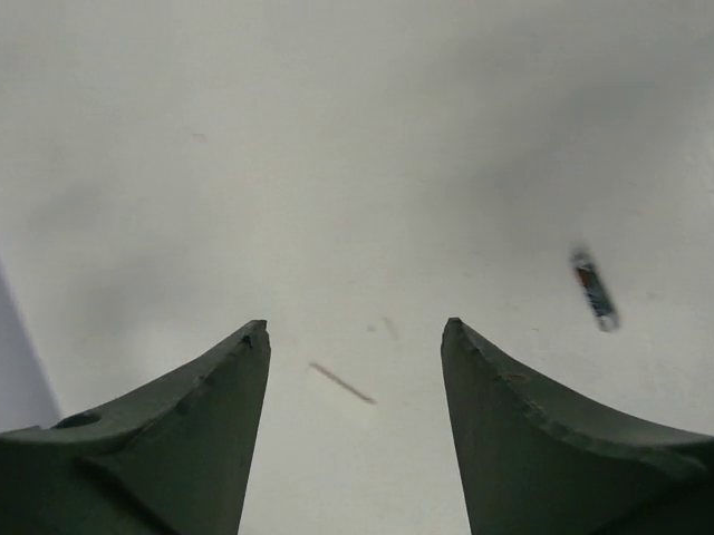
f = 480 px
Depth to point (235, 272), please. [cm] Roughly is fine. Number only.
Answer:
42
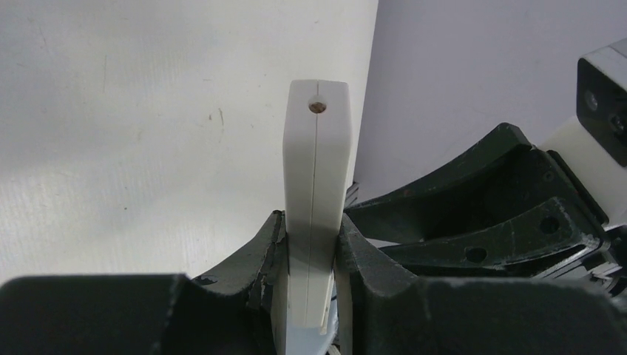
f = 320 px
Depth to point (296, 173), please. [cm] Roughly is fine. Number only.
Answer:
10
